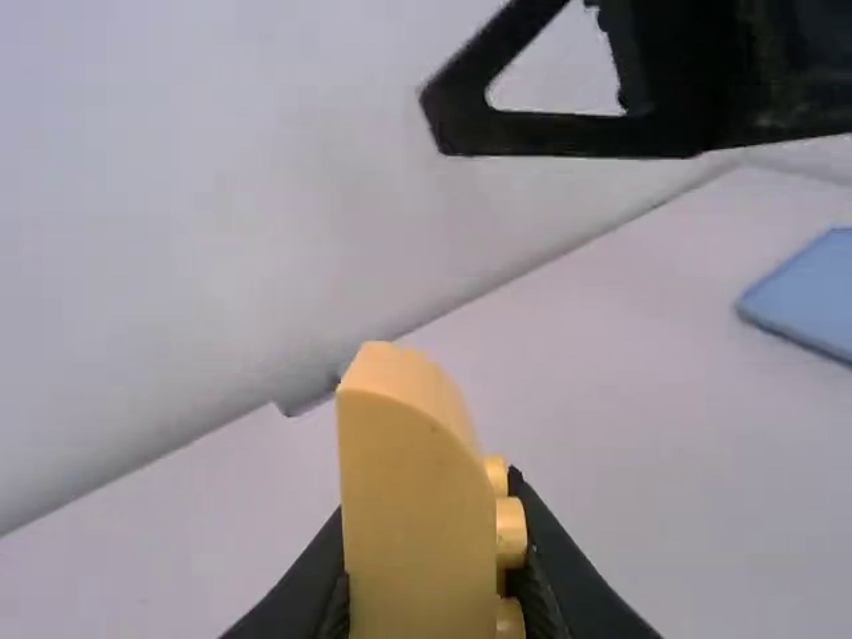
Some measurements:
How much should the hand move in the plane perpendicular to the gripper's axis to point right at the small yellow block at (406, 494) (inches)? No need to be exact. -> Left 0 inches and up 1 inch.
